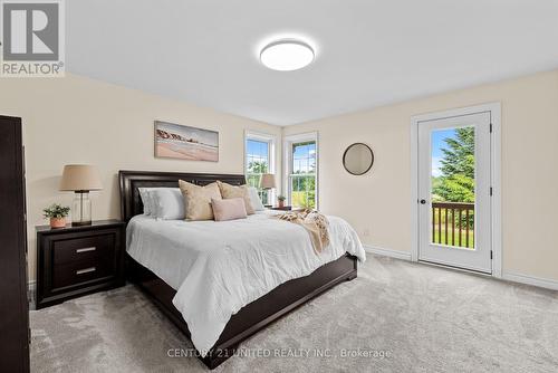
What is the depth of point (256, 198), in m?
3.83
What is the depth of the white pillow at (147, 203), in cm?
309.4
